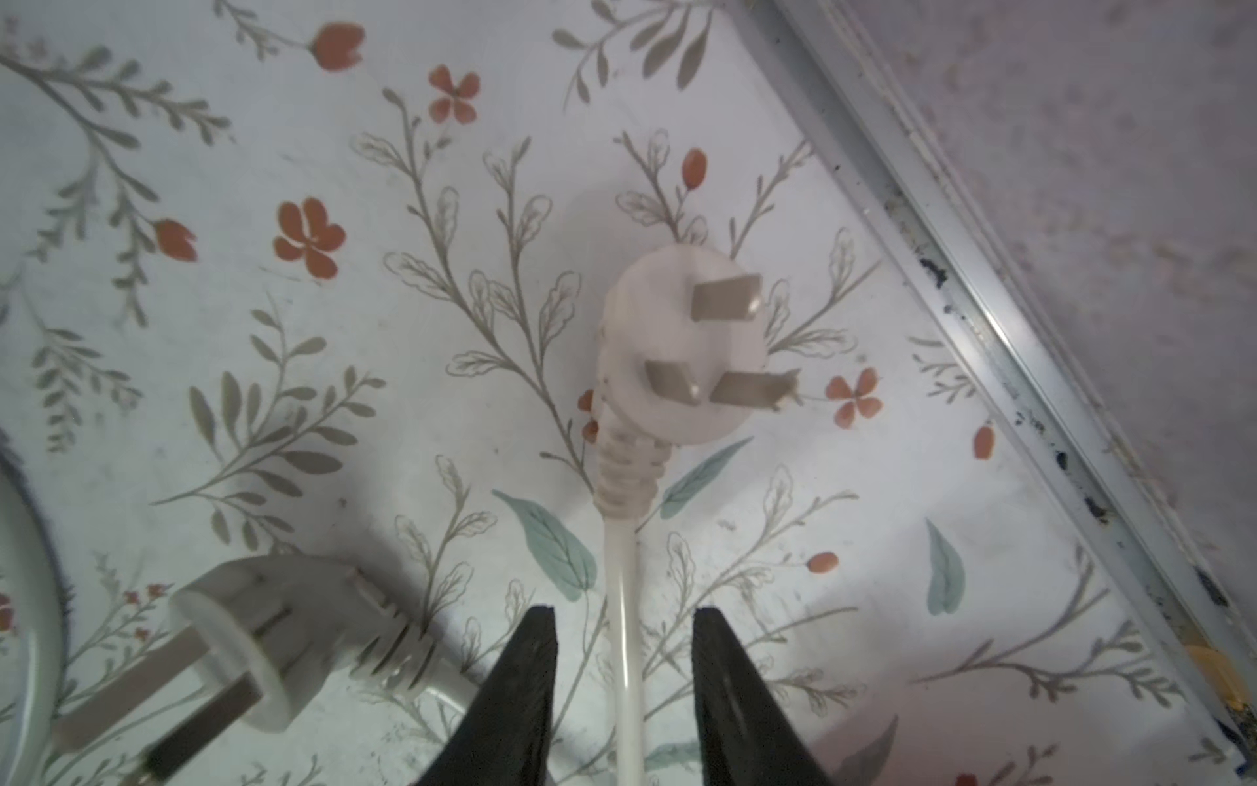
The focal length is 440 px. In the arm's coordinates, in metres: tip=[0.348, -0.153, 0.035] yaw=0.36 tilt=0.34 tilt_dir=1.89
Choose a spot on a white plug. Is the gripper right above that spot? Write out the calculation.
White plug: pixel (272, 620)
Spot straight below the gripper: (624, 576)
Error right in the picture ≈ -0.074 m
Error up in the picture ≈ 0.005 m, ignoring height (the point only appears below the landing spot because of the viewpoint)
Picture right, in the arm's axes = (cos(yaw), sin(yaw)) = (cos(0.36), sin(0.36)) = (0.936, 0.352)
Picture up, in the arm's axes = (-sin(yaw), cos(yaw)) = (-0.352, 0.936)
Move = error right × picture right + error up × picture up = -0.074 × (0.936, 0.352) + 0.005 × (-0.352, 0.936) = (-0.071, -0.021) m
Goal = tip + move = (0.348, -0.153) + (-0.071, -0.021) = (0.277, -0.174) m
Distance to move = √((-0.071)² + (-0.021)²) = 0.074 m
Lined up (within 0.02 m)? 0.074 ≥ 0.02, so no
